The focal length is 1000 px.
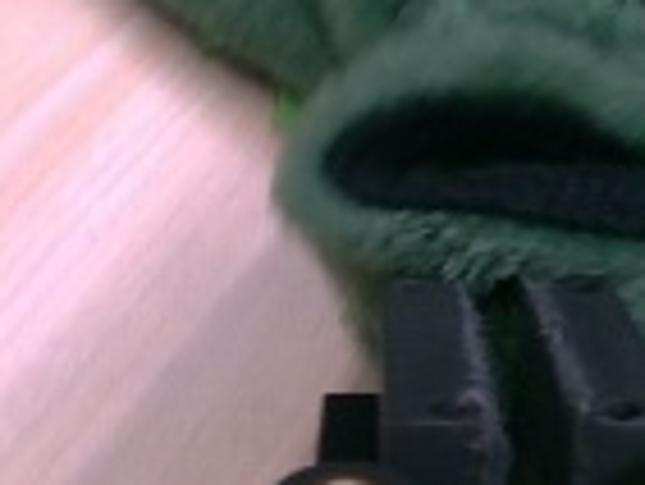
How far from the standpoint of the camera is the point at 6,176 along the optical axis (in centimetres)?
16.4

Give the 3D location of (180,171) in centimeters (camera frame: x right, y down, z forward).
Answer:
(-2.3, -1.2, 17.0)

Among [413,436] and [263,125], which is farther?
[263,125]

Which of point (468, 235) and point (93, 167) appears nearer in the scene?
point (468, 235)

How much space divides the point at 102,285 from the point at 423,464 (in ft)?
0.30

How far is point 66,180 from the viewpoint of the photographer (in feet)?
0.54

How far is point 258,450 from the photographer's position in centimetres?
15.0

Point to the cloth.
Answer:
[532, 6]

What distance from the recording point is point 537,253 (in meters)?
0.11

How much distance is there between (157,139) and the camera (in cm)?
17.2

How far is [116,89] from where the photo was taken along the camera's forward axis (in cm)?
17.5

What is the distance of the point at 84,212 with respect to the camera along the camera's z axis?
16.4 centimetres

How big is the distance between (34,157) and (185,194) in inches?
0.98

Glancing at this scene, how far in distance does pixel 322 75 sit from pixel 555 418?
10.2cm

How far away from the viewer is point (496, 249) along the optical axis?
11.1cm

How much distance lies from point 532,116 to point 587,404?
0.05 metres

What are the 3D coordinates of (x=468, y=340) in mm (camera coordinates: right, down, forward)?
(14, 9, 91)

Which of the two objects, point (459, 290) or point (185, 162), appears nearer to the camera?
point (459, 290)
